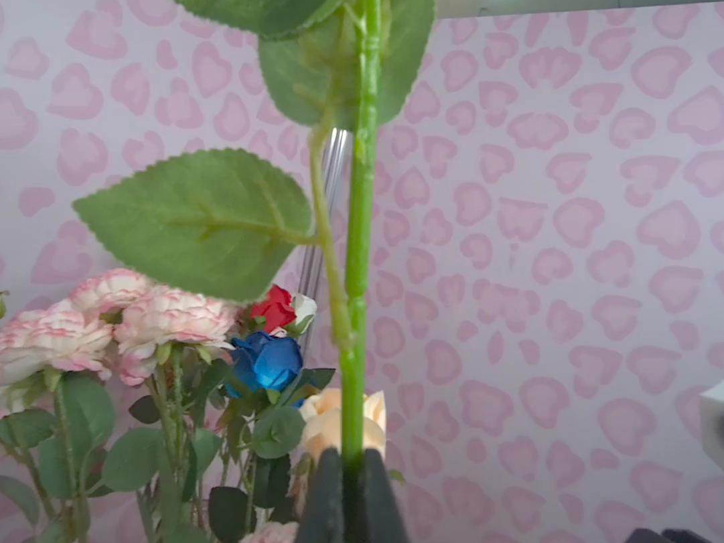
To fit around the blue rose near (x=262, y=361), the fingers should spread 5.2 centimeters.
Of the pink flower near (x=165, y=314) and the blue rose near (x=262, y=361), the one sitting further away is the blue rose.
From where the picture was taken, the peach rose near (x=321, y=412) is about 23.5 centimeters away.
